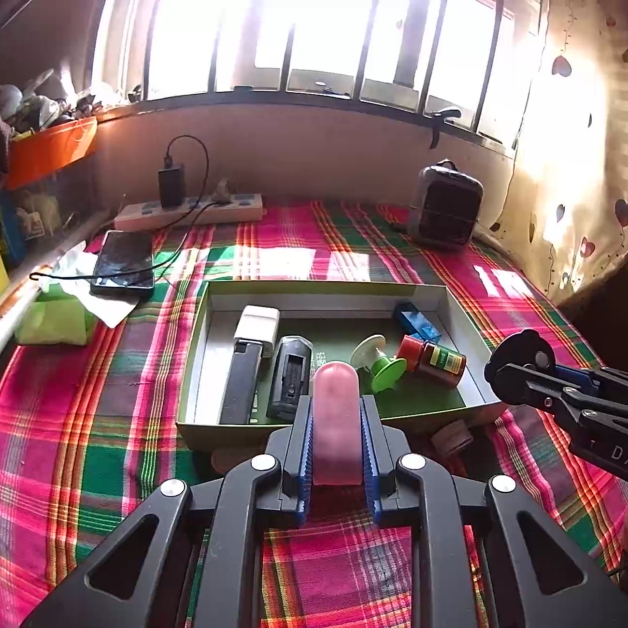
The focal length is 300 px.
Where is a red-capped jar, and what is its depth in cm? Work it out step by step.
Location: (445, 365)
Opposite edges: (425, 373), (437, 344)
Span in the image = √((437 - 425)² + (373 - 344)²) = 31 px
Physical span ≈ 2.5 cm
Depth = focal length × physical span / span in the image = 300 × 2.5 / 31 = 24.2 cm
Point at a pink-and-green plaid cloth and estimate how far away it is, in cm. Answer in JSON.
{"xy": [88, 404], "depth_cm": 17.2}
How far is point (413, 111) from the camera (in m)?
0.48
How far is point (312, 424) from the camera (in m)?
0.10
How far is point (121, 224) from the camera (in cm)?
37.0
